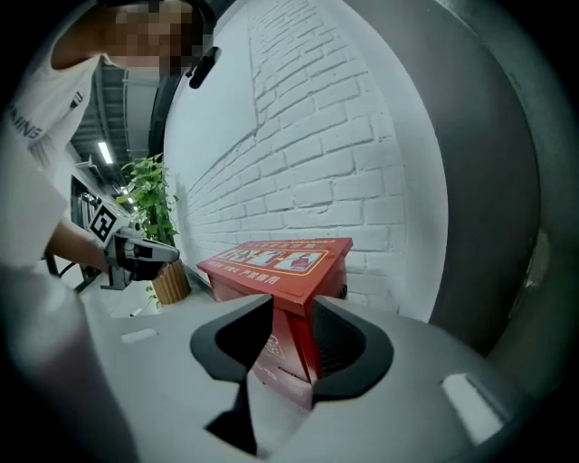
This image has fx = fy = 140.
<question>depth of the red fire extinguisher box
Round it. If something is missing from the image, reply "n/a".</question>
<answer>About 0.22 m.</answer>
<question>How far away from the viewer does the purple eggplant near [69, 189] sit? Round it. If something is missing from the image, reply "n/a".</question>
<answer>n/a</answer>
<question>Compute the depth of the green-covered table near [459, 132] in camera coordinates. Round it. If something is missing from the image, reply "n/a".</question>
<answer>n/a</answer>
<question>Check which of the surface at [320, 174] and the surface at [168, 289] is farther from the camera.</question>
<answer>The surface at [168, 289].</answer>
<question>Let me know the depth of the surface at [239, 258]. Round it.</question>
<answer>About 0.30 m.</answer>
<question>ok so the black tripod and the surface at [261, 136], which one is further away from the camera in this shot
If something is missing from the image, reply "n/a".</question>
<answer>n/a</answer>
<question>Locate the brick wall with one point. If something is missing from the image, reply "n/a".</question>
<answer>[317, 153]</answer>
